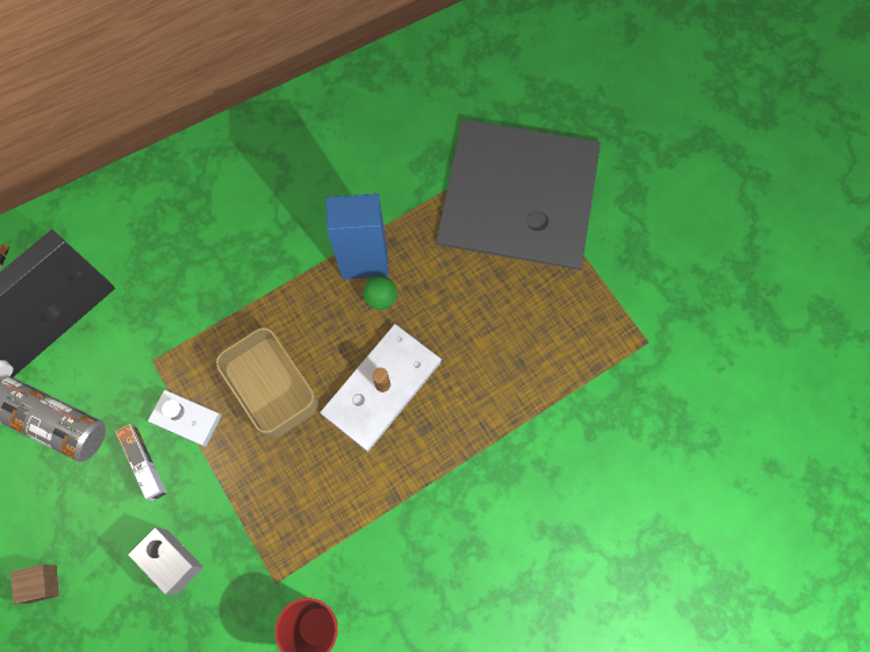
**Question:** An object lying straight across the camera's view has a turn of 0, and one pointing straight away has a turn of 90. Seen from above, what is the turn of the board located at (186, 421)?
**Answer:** Around 23°

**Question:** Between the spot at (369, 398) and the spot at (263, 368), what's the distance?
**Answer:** Around 14cm

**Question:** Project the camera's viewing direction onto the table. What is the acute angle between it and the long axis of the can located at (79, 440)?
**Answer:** Around 64°

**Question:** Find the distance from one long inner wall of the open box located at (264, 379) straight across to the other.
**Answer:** Around 7cm

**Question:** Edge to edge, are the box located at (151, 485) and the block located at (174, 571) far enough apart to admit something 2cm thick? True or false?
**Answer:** True

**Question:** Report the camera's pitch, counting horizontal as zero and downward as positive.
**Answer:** Around 73°

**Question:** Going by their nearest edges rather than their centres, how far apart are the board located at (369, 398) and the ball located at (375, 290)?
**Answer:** Around 2cm

